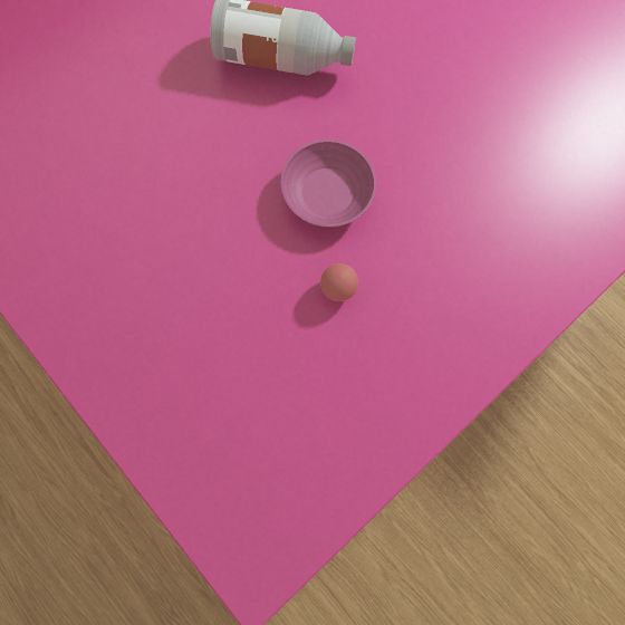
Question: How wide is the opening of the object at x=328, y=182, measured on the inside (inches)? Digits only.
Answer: 4

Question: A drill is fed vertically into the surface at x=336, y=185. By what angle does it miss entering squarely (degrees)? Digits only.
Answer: 0

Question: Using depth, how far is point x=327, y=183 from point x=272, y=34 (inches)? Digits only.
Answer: 7

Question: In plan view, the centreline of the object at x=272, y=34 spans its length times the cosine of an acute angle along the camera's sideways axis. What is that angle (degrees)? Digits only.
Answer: 10

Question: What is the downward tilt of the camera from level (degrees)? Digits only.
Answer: 76

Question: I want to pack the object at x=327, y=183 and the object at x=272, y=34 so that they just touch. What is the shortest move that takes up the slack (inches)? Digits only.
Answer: 4

